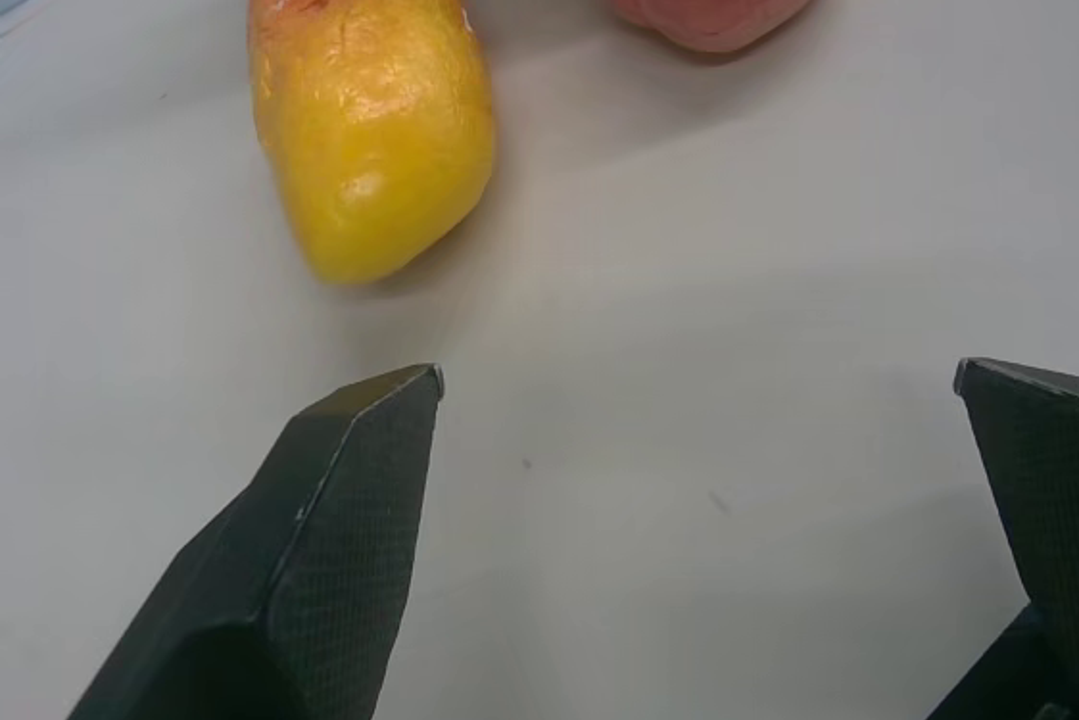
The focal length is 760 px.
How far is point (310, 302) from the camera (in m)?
0.181
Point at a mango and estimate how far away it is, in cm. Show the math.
Location: (369, 96)
Edges: (257, 130), (481, 48)
Size in pixels = √((481 − 257)² + (130 − 48)²) = 239 px
True size ≈ 5.2 cm
Depth = focal length × true size / size in pixels = 760 × 5.2 / 239 = 16.5 cm
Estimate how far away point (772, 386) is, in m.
0.137
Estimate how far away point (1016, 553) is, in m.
0.090
